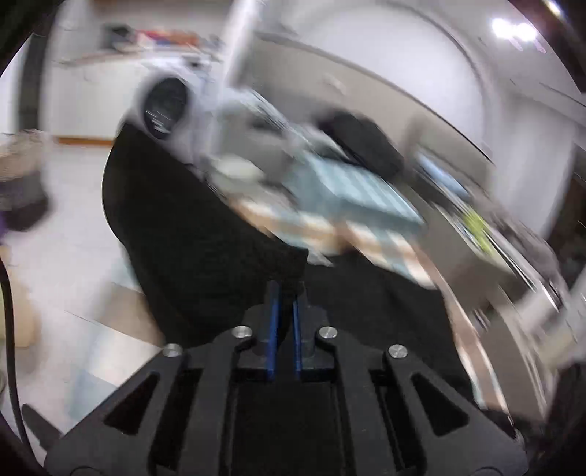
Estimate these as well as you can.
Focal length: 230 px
[request] I need to know which of the spot at (x=462, y=281) and the spot at (x=238, y=98) is farther from the camera.
[reply] spot at (x=238, y=98)
[request] What's the depth of the spot at (x=428, y=234) in this frame (m)? Leave out the unit.
[reply] 1.03
[request] Estimate depth: the spot at (x=262, y=90). Give it in m. Leave out the unit.
[reply] 1.86
[request] What is the direct line distance between the spot at (x=295, y=62) and the spot at (x=428, y=234) (m)? Leave out the unit.
[reply] 1.92
